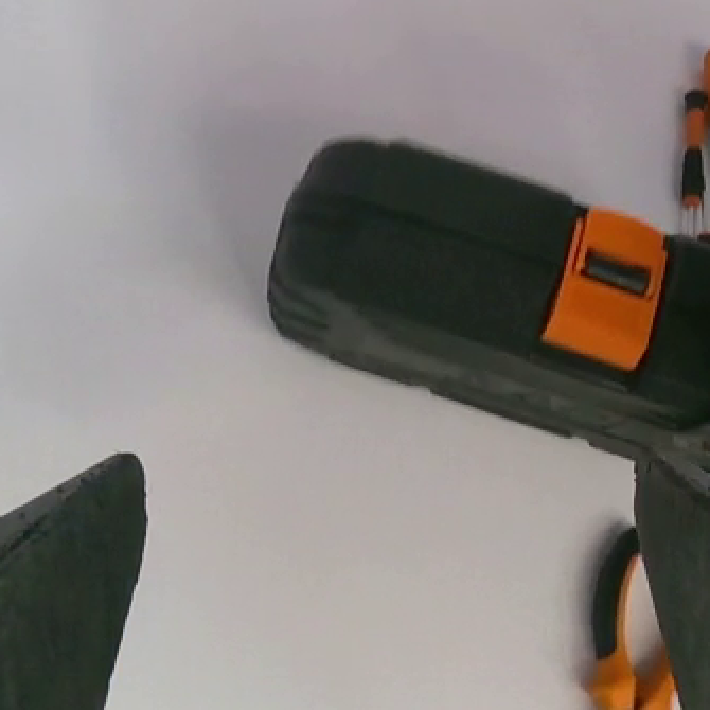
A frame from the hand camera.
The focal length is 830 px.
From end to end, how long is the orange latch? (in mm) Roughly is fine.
54 millimeters.

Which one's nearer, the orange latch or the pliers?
The orange latch.

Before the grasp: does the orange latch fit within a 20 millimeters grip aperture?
No.

